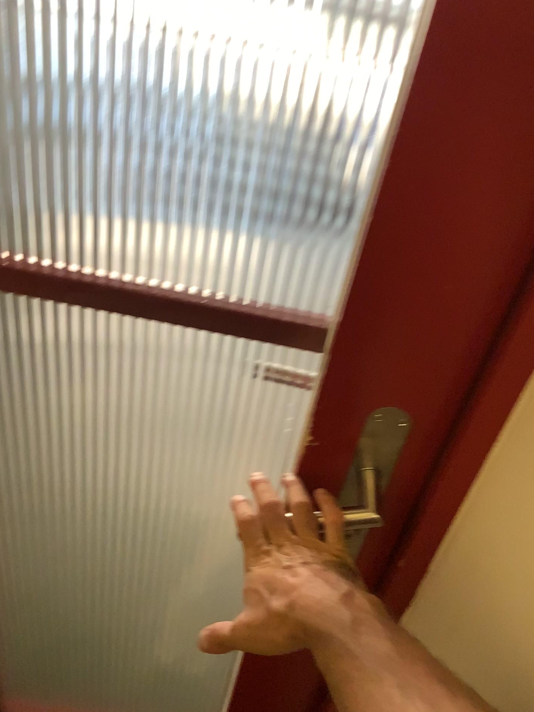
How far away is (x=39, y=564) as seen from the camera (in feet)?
5.09

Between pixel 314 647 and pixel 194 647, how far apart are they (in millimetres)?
1041

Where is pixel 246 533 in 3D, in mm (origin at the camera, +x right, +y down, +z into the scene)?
(-18, 156, 539)

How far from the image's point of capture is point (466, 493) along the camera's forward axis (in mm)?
519

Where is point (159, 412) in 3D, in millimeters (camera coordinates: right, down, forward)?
(-360, 191, 2063)

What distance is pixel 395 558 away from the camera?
62 centimetres

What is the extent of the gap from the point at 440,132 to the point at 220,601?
104cm

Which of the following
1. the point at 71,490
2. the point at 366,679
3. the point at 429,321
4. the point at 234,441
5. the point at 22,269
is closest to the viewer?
the point at 366,679

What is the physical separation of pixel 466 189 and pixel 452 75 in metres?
0.07

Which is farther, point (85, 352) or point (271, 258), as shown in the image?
point (85, 352)

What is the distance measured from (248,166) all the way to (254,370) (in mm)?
444

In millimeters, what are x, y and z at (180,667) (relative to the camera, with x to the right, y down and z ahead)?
(-193, 694, 1366)

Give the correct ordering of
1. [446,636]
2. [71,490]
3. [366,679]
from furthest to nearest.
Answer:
[71,490]
[446,636]
[366,679]

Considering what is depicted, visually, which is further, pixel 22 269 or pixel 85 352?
pixel 85 352

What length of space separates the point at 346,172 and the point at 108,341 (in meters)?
1.52

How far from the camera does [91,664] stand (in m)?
1.37

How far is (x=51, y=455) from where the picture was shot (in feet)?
6.01

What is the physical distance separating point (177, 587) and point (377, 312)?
1.21 meters

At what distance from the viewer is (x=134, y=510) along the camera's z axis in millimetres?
1731

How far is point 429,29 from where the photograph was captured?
1.19 ft

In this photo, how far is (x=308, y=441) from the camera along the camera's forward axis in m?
0.57

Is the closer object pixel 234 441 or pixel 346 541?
pixel 346 541

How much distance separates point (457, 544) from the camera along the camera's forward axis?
516 millimetres
